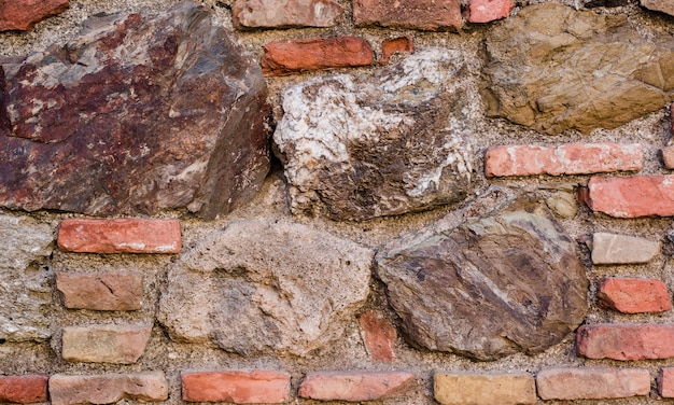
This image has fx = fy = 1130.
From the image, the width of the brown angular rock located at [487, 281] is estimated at 0.28 m.
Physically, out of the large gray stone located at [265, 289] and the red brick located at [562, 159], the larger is the large gray stone.
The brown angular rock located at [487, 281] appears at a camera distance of 1.60 m.
